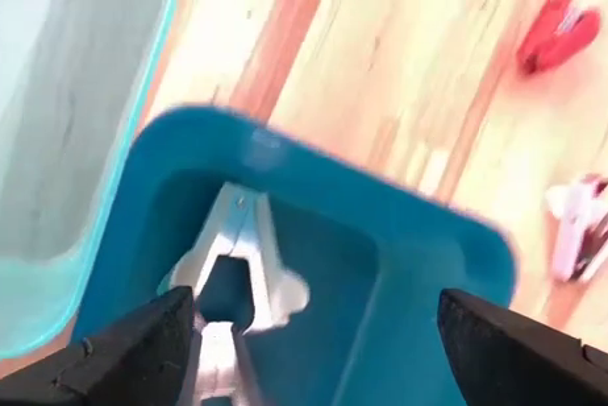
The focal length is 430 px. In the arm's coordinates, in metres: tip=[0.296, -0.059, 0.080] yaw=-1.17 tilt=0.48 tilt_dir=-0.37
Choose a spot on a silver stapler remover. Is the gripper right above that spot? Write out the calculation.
Silver stapler remover: pixel (263, 293)
Going straight down, the gripper lands at: (262, 292)
Offset right in the picture ≈ 0.000 m
Offset up in the picture ≈ 0.000 m
Picture right, in the arm's axes = (cos(yaw), sin(yaw)) = (cos(-1.17), sin(-1.17)) = (0.390, -0.921)
Picture up, in the arm's axes = (-sin(yaw), cos(yaw)) = (0.921, 0.390)
Move = offset right × picture right + offset up × picture up = 0.000 × (0.390, -0.921) + 0.000 × (0.921, 0.390) = (0.000, 0.000) m
Target = tip + move = (0.296, -0.059) + (0.000, 0.000) = (0.296, -0.059) m
Length of the move = √(0.000² + 0.000²) = 0.000 m
Lined up (within 0.02 m)? 0.000 < 0.02, so yes
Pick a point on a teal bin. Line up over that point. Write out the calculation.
Teal bin: pixel (434, 251)
Going straight down, the gripper lands at: (262, 292)
Offset right in the picture ≈ 0.068 m
Offset up in the picture ≈ 0.015 m
Picture right, in the arm's axes = (cos(yaw), sin(yaw)) = (cos(-1.17), sin(-1.17)) = (0.390, -0.921)
Picture up, in the arm's axes = (-sin(yaw), cos(yaw)) = (0.921, 0.390)
Move = offset right × picture right + offset up × picture up = 0.068 × (0.390, -0.921) + 0.015 × (0.921, 0.390) = (0.040, -0.057) m
Target = tip + move = (0.296, -0.059) + (0.040, -0.057) = (0.336, -0.116) m
Length of the move = √(0.040² + (-0.057)²) = 0.070 m
Already lined up (within 0.02 m)? 0.070 ≥ 0.02, so no
